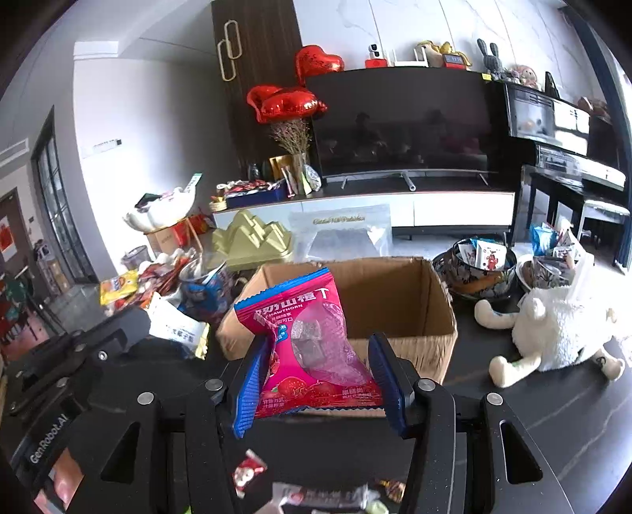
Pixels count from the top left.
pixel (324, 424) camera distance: 0.275 metres
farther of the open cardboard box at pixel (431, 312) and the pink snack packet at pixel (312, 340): the open cardboard box
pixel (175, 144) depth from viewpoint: 2.218 metres
